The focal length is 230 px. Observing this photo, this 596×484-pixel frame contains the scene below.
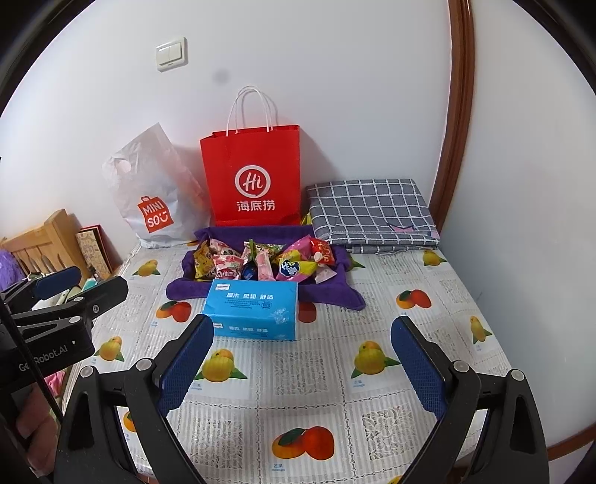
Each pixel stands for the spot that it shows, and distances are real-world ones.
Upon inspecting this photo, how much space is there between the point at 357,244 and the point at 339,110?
0.352 meters

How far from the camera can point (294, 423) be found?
251mm

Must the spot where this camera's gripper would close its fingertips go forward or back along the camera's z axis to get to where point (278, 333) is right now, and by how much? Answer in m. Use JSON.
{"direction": "forward", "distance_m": 0.219}

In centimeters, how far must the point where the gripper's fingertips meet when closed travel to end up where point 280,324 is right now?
22.2

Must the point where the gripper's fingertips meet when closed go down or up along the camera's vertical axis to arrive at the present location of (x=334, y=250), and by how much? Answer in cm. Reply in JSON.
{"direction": "up", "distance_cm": 4.2}

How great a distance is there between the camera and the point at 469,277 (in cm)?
56.5

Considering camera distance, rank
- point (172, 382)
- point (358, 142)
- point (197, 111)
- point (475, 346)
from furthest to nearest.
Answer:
point (358, 142) → point (197, 111) → point (475, 346) → point (172, 382)

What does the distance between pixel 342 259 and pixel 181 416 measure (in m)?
0.416

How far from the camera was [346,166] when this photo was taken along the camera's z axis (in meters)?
0.612

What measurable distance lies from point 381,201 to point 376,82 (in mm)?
339

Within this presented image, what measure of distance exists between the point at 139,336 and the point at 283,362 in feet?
0.934

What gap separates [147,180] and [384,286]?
578 mm

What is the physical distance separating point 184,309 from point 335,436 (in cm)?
35.2

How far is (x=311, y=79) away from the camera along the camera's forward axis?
447mm

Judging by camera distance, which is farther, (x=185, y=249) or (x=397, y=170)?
(x=397, y=170)

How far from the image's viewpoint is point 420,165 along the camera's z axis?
24.04 inches

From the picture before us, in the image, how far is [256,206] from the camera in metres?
0.548

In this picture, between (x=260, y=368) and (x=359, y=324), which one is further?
(x=359, y=324)

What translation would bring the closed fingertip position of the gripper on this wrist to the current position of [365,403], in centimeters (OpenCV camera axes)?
(8.8, 18.0, 14.2)

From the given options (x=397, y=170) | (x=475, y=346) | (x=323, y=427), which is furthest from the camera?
(x=397, y=170)

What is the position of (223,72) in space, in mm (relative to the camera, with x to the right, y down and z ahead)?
(-197, -446, 409)

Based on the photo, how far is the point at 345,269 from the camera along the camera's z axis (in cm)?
46.8

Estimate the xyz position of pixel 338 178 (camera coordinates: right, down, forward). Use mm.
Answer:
(102, -217, 636)

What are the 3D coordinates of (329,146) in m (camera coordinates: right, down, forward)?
(0.071, -0.291, 0.572)

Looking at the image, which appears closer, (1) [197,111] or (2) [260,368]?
(2) [260,368]

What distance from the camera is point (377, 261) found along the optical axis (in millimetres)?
522

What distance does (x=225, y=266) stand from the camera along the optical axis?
1.422 ft
